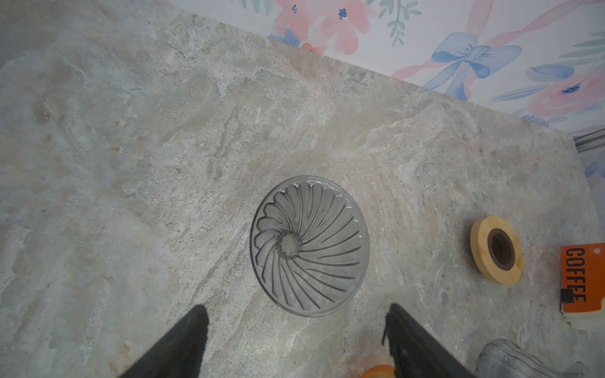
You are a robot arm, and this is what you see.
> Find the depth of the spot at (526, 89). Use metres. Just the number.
0.421
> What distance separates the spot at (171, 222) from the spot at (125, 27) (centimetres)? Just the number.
23.2
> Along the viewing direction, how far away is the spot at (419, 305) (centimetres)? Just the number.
29.7
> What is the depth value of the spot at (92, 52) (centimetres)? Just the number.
24.0
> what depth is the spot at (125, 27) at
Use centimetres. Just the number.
25.8
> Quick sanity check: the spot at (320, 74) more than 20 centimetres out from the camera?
Yes
